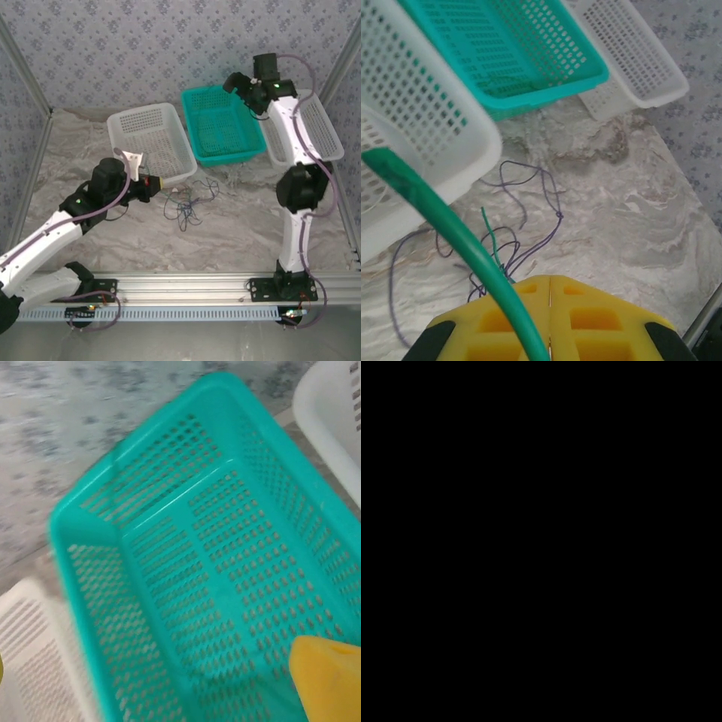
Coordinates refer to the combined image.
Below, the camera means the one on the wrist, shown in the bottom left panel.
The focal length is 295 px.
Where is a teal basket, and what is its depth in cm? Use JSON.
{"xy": [224, 586], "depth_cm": 33.5}
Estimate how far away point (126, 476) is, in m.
0.34
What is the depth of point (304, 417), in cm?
22.5
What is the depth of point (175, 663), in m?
0.35
